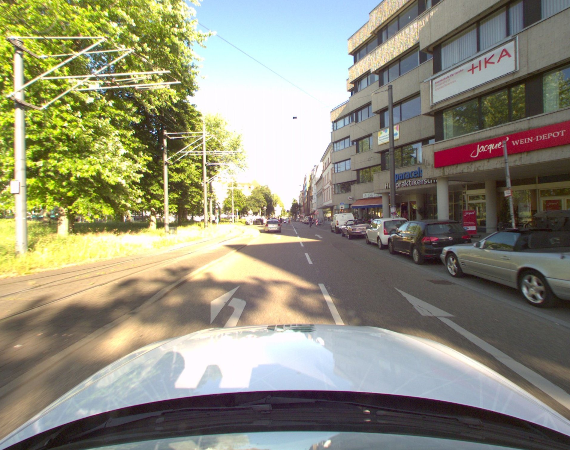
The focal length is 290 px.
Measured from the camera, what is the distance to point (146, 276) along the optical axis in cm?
748

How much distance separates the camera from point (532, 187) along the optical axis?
57.3 ft

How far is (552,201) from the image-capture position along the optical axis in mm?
16742

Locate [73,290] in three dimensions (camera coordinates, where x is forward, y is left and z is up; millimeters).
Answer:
(6136, 4408, -1347)

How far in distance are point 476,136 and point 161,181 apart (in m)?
20.8

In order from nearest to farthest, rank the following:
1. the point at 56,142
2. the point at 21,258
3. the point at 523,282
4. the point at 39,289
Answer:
the point at 523,282 < the point at 39,289 < the point at 21,258 < the point at 56,142

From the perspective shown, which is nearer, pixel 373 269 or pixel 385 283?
pixel 385 283

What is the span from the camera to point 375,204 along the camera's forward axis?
1304 inches

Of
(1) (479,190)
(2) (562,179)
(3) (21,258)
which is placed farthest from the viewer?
(1) (479,190)

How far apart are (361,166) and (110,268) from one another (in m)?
32.9

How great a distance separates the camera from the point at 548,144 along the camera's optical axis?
465 inches

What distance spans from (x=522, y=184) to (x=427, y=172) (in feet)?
20.9

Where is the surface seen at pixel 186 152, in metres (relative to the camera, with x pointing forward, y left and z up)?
(22.94, 7.83, 5.73)

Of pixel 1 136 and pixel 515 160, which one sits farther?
pixel 515 160

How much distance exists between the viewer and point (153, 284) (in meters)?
6.52

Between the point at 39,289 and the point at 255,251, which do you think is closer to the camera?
the point at 39,289

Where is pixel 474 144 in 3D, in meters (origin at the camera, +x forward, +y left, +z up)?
(14.51, -9.57, 4.04)

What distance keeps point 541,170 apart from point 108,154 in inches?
857

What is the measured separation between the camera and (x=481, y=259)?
6414 millimetres

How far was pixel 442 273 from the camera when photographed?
7.98 metres

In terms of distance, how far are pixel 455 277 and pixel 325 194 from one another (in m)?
61.8

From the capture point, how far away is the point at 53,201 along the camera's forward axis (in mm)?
13448

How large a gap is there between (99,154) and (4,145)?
4114mm
